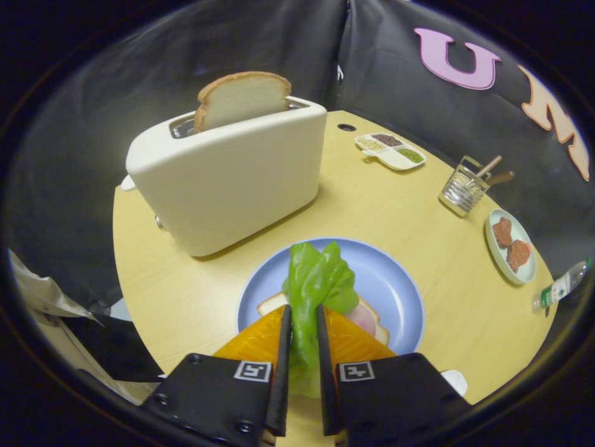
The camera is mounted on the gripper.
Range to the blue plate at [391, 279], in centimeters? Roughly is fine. 22 cm
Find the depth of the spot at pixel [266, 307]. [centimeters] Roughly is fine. 19 cm
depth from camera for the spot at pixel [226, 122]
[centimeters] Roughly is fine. 16 cm
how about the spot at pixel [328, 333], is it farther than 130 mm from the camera nope
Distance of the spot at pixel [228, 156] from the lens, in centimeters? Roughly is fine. 16 cm
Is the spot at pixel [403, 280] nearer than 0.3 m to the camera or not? yep
